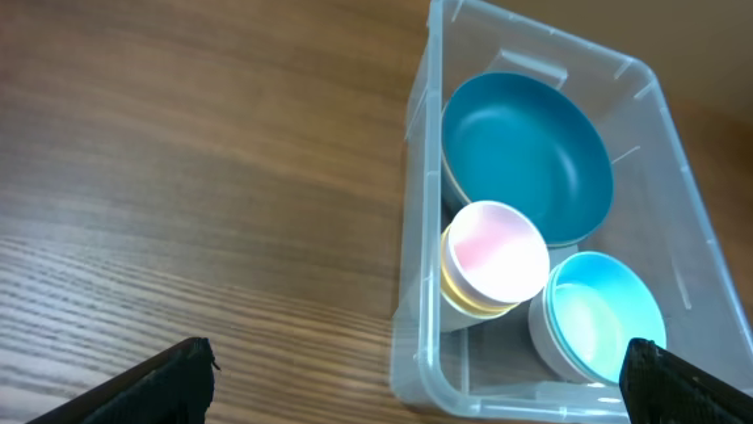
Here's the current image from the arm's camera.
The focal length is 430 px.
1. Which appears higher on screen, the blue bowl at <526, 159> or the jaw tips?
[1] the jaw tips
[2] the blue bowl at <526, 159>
[2] the blue bowl at <526, 159>
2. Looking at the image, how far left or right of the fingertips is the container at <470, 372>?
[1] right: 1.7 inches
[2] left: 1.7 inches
[1] right: 1.7 inches
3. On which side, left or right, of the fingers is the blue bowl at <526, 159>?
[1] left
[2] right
[2] right
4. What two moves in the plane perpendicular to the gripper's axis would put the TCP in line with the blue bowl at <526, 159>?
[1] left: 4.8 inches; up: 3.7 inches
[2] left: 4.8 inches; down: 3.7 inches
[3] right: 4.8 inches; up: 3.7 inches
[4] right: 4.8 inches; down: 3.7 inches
[4] right: 4.8 inches; down: 3.7 inches
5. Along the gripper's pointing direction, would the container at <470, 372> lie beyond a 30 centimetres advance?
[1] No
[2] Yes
[1] No
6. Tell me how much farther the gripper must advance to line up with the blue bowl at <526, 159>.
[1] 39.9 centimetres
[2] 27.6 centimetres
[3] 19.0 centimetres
[1] 39.9 centimetres
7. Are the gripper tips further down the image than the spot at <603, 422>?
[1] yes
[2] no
[2] no
